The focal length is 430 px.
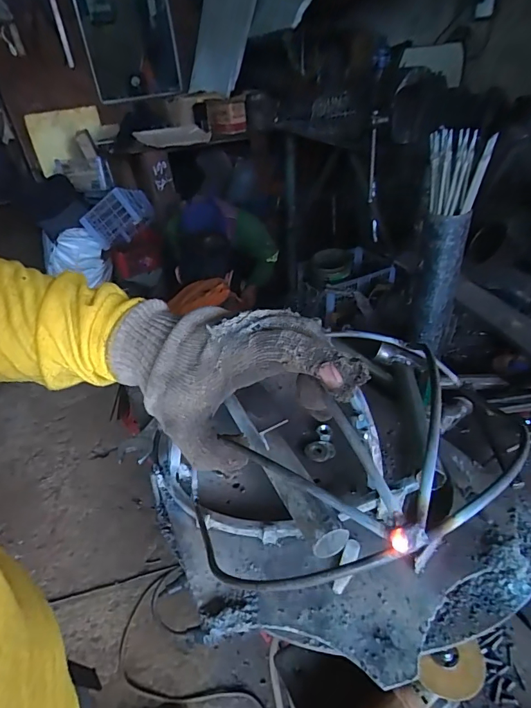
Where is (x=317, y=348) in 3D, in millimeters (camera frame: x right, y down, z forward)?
(30, -3, 243)

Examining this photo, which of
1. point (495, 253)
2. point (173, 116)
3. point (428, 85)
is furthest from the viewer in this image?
point (173, 116)

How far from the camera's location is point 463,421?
0.49 meters

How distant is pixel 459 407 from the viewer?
49.5 cm

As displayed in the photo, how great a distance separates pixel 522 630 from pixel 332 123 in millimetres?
1675

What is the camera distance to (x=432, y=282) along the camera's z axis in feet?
1.69

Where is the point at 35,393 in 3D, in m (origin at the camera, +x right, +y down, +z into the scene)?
(-0.998, 0.171, 1.848)

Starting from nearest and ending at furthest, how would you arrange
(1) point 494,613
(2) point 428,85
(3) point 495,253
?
(1) point 494,613 < (2) point 428,85 < (3) point 495,253

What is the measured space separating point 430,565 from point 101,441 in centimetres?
151.0

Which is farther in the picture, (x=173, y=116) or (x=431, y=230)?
(x=173, y=116)

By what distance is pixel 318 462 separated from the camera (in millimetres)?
440

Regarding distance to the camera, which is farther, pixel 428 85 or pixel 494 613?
pixel 428 85

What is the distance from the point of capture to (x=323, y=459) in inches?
17.41

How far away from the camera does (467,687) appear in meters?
0.46

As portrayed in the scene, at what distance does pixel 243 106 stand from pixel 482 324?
213.6 centimetres

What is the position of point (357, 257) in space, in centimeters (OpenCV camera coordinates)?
(46.6, -48.6, 215.8)

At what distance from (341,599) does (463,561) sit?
4.23 inches

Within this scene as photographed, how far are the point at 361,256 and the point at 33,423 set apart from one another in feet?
5.56

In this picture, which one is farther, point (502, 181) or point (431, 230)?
point (502, 181)

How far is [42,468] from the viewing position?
1564mm

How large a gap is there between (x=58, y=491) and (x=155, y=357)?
142.9 centimetres

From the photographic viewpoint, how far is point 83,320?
0.28m

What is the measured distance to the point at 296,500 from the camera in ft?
1.18
